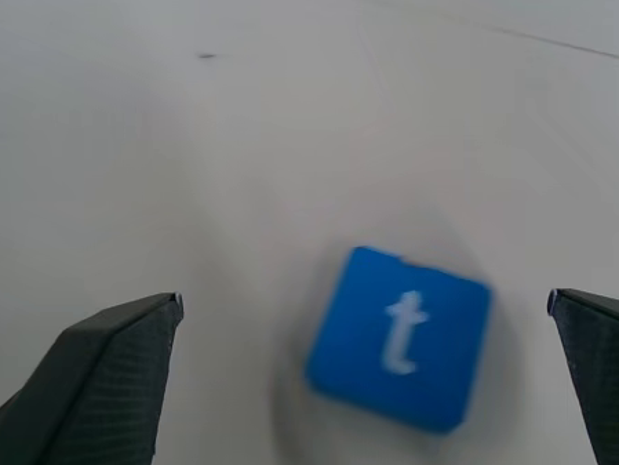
1. Need the closer of point (x=463, y=280) and point (x=164, y=355) to the camera.
point (x=164, y=355)
2. Which is farther from the spot the photo was taken from, point (x=403, y=444) or point (x=259, y=198)?
point (x=259, y=198)
3. how far away is point (x=315, y=454) from the camera in this shot
Give it in cm.
11.0
4. How far away from the viewer does point (x=383, y=262) sit, in cm?
11.8
